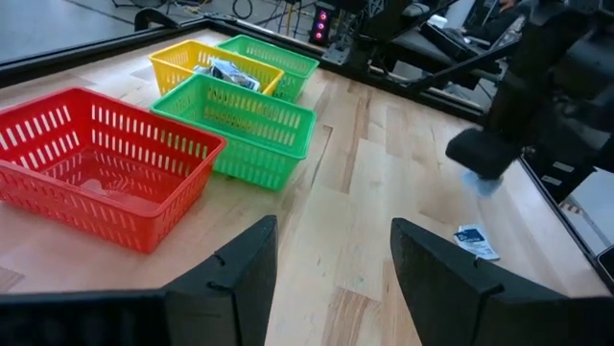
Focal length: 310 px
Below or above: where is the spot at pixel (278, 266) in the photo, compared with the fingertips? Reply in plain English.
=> The spot at pixel (278, 266) appears below the fingertips in the photo.
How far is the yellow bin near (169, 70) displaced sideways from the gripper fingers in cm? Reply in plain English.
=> About 18.9 centimetres to the left.
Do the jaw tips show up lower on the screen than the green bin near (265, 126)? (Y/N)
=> Y.
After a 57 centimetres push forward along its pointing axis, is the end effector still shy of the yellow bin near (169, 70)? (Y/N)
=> N
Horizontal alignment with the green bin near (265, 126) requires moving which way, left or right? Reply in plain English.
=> Should be left.
